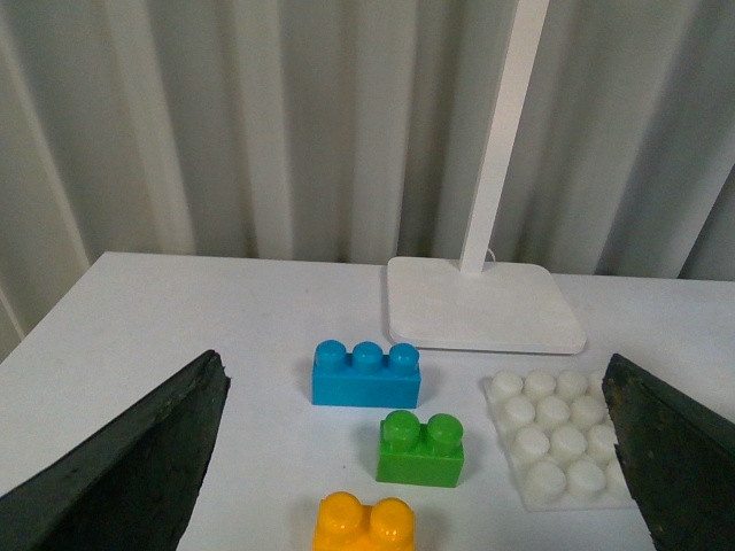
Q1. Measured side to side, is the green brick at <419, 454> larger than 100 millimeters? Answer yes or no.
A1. No

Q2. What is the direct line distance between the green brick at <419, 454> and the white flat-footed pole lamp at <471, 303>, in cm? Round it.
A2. Around 25 centimeters

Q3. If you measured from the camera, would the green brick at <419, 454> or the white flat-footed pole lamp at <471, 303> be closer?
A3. The green brick

